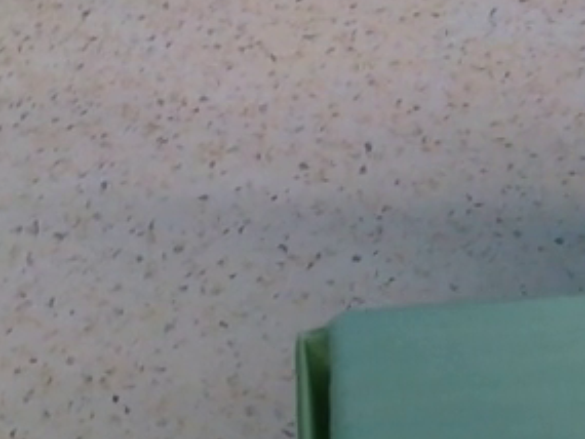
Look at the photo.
What's the distance from my viewpoint to the spot at pixel x=126, y=197? 11.5 in from the camera.
What's the distance from my viewpoint to the spot at pixel x=317, y=62? 13.3 in from the camera.
What's the distance from my viewpoint to the spot at pixel x=177, y=120? 12.4 in from the camera.
What's the distance from my viewpoint to the spot at pixel x=169, y=316? 10.3 in from the camera.
What's the distance from my viewpoint to the spot at pixel x=571, y=17? 14.2 in from the camera.
What's the distance from my viewpoint to the spot at pixel x=191, y=179? 11.7 in from the camera.
How far does the spot at pixel x=241, y=236 lie from the point of view of this shot? 11.1 in from the camera.
